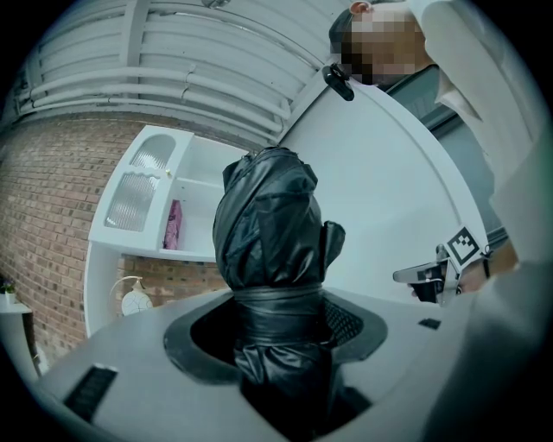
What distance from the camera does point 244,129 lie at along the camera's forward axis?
4.043 feet

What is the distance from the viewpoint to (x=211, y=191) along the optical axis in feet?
2.005

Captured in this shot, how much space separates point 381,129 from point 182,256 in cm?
122.3

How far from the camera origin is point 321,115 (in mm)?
986

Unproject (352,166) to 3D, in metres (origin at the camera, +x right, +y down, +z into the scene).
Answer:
(0.484, -0.356, 0.724)

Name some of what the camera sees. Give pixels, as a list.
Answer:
- umbrella (271, 224)

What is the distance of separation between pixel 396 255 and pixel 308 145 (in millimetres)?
1124

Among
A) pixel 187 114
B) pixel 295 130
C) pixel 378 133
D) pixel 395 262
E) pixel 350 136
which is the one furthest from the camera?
pixel 295 130

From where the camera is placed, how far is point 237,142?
122.0 cm

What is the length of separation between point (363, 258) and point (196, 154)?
1175mm

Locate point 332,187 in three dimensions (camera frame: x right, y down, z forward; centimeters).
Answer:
(39.1, -23.9, 85.1)

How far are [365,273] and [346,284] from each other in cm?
13.7

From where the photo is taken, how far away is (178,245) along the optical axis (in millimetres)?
607

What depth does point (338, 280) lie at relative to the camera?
2.333ft

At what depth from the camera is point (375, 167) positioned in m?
0.591

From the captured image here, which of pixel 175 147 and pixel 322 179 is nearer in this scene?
pixel 175 147

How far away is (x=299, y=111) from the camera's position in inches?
46.07

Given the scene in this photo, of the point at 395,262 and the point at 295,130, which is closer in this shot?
the point at 395,262
